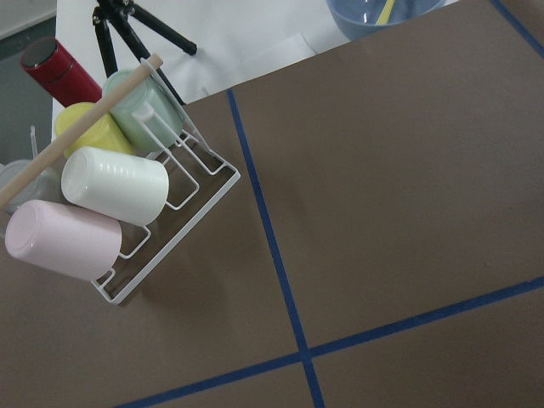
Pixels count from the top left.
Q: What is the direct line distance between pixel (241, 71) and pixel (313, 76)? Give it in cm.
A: 22.9
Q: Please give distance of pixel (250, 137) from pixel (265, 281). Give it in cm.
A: 20.5
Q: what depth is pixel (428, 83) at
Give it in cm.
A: 51.3
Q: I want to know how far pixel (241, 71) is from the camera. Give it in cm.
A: 74.9
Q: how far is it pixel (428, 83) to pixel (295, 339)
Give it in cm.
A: 36.2
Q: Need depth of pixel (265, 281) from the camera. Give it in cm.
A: 45.0
